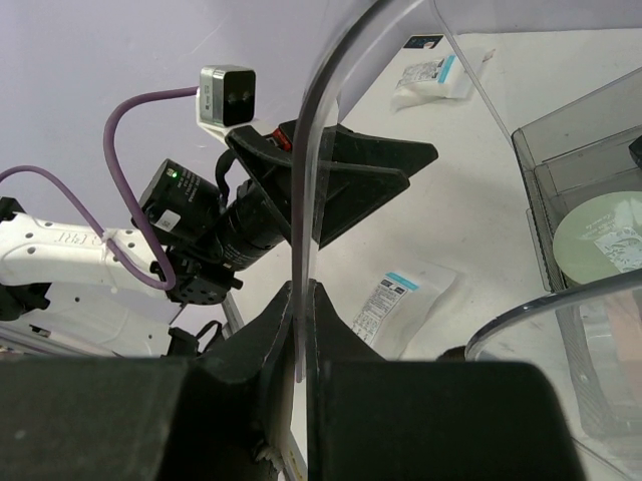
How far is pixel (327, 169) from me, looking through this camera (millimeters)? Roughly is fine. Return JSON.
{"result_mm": 255}

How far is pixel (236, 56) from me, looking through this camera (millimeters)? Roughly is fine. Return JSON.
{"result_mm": 775}

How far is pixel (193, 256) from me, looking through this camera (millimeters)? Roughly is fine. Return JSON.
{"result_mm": 366}

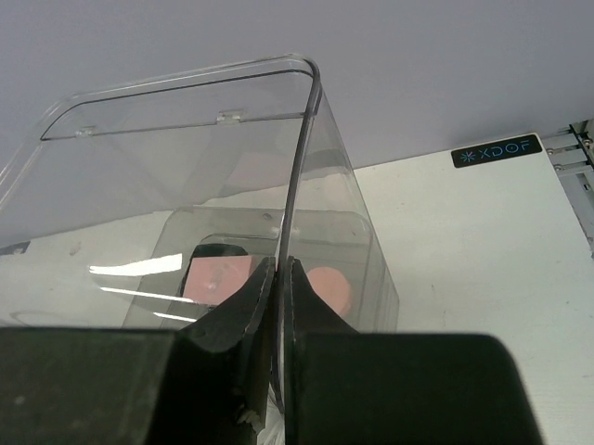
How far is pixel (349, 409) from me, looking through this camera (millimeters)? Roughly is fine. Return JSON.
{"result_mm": 30}

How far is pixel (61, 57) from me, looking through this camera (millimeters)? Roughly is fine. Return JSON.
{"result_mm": 422}

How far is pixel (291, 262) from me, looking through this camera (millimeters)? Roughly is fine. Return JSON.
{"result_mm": 135}

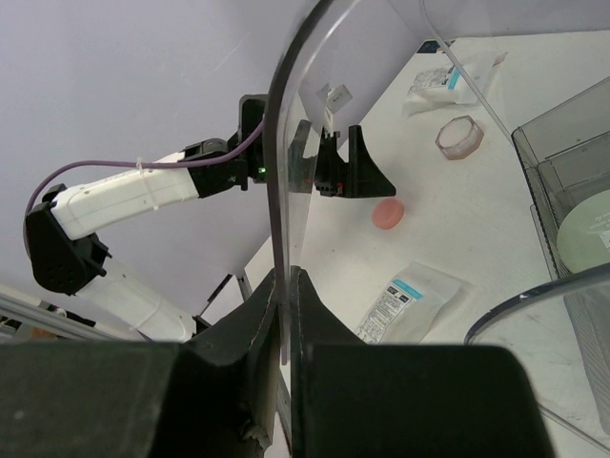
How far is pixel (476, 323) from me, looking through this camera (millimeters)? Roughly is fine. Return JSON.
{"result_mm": 417}

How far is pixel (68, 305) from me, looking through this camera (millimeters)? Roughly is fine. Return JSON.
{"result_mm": 849}

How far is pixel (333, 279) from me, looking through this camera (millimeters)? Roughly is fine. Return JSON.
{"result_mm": 666}

